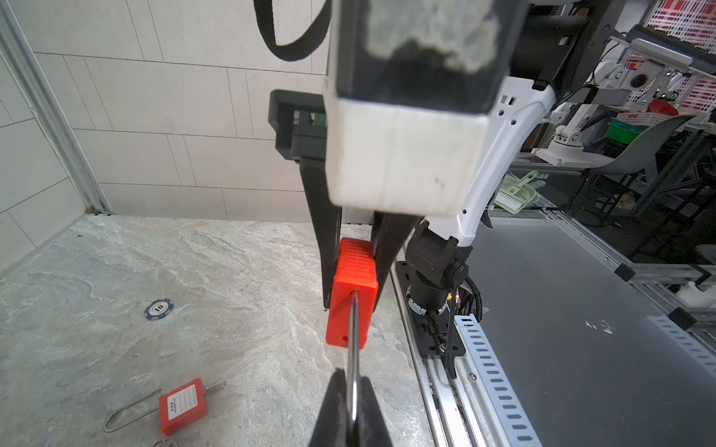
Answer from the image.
Say the depth of point (233,263). Round it. Write numbers in words.
=> Fifty-one centimetres.
how far away is point (279,106) from the camera in this shot
Round it. Write numbers in words.
=> Twelve centimetres.
In this image, which is closer: point (548,357) or point (225,425)?
=> Point (225,425).
Estimate the true distance between point (341,253) and point (431,399). Round it. Write numbers in words.
=> Thirty-one centimetres.
I need to know: is point (341,253) over 10 centimetres from the camera? Write 1 for yes and 0 for no.
=> 1
Report the depth value at point (106,244). Round it. Write numbers in words.
=> Fifty-one centimetres.
